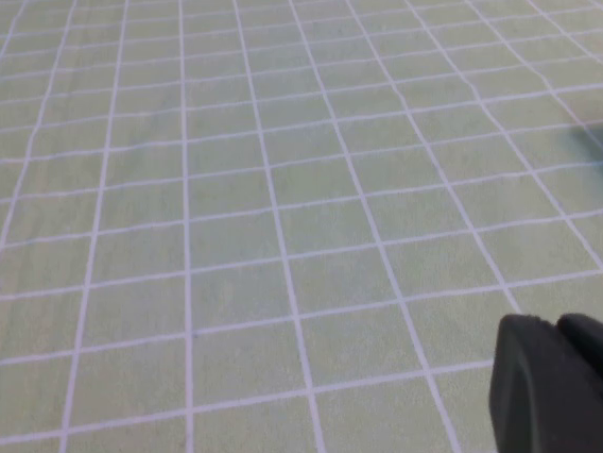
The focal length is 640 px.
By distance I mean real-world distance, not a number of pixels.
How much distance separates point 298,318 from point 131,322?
8.0 cm

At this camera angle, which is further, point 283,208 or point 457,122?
point 457,122

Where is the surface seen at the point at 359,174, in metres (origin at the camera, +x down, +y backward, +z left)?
(-0.031, -0.381, -0.034)

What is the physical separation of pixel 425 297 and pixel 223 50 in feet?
1.010

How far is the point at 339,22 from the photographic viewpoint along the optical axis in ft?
1.799

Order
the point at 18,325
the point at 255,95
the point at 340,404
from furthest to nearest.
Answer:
the point at 255,95
the point at 18,325
the point at 340,404

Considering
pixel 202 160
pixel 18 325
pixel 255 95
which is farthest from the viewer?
pixel 255 95

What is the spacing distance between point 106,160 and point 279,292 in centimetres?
17.0

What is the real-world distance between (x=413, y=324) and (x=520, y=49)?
0.284m

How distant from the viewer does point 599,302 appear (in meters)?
0.292

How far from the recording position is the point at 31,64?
0.532 m

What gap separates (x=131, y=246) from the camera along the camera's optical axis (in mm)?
348

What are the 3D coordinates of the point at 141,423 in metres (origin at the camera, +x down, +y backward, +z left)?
(0.081, -0.263, 0.065)

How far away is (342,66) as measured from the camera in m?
0.487

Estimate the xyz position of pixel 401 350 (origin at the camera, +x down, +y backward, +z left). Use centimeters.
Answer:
(5.5, -28.3, -4.4)

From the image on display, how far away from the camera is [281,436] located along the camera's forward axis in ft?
0.836

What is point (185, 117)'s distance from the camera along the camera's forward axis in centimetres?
44.8

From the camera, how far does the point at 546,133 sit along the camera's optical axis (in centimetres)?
39.7

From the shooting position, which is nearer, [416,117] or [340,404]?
[340,404]

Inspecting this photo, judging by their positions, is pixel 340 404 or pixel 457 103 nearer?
pixel 340 404

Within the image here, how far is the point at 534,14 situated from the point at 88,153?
36.9 centimetres

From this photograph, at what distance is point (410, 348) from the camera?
0.929 feet

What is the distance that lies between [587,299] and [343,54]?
0.285 meters
